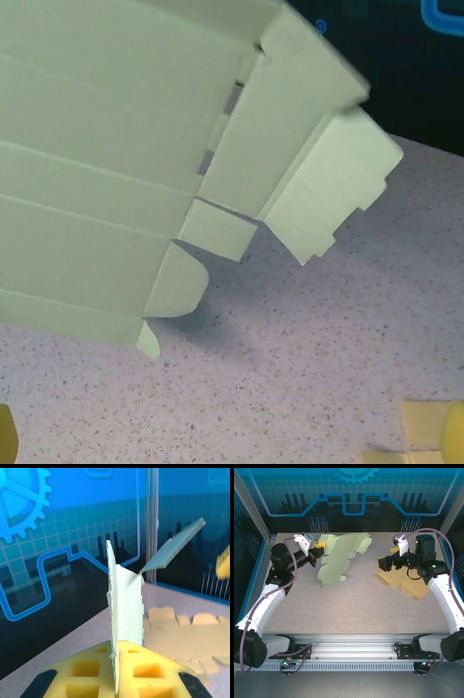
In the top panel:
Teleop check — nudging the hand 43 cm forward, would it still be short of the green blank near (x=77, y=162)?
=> no
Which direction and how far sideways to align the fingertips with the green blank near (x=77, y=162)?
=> That's 85 mm left.
